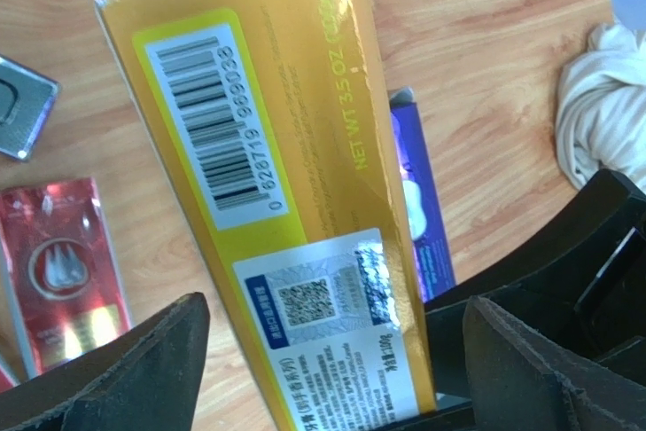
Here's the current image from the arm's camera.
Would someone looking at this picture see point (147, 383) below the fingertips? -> Yes.
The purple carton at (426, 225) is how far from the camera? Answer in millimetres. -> ~457 mm.
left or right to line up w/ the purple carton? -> Right.
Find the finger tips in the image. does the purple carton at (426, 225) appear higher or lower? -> Higher.
